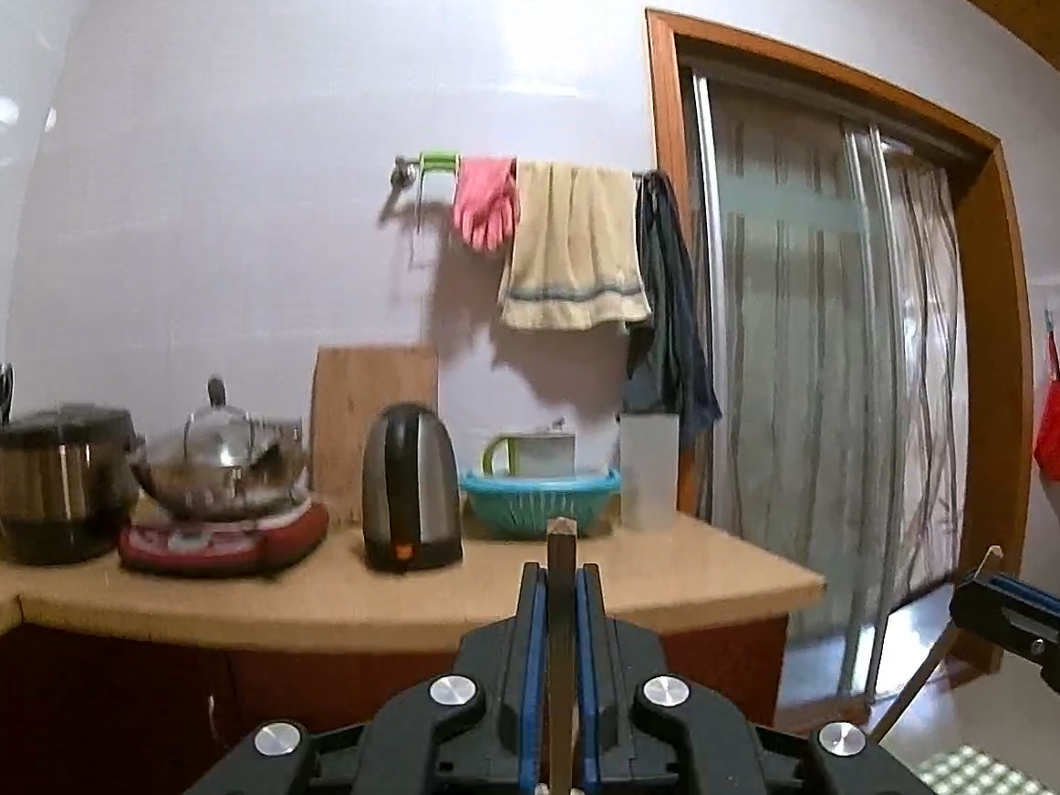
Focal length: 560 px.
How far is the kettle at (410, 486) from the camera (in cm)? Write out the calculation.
Real span ≈ 14.0 cm
Endpoints: (361, 489), (458, 484)
Span in pixels = sqrt((458 - 361)^2 + (489 - 484)^2) = 97 px
Distance from the camera = focal length * real span / span in pixels = 560 * 14.0 / 97 = 80.8 cm
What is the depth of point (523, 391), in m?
1.18
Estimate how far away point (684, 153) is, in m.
1.20
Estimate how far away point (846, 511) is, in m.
1.68
